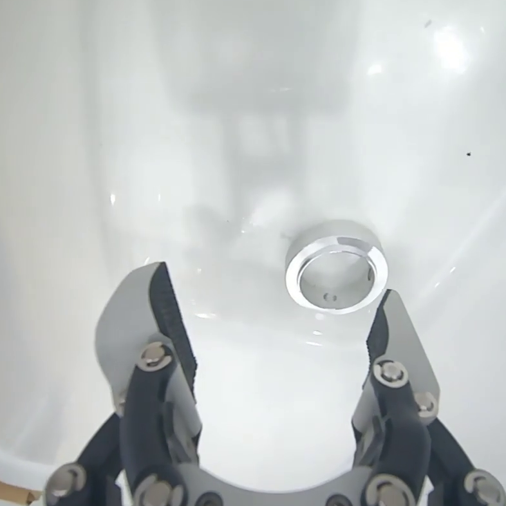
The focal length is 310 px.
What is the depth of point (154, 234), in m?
0.15
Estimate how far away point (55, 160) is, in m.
0.13
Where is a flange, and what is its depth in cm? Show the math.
Location: (337, 264)
Edges: (286, 267), (387, 267)
Size in pixels = 387 - 286 = 101 px
True size ≈ 4.7 cm
Distance from the camera = focal length * true size / size in pixels = 310 * 4.7 / 101 = 14.4 cm
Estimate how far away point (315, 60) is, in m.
0.10
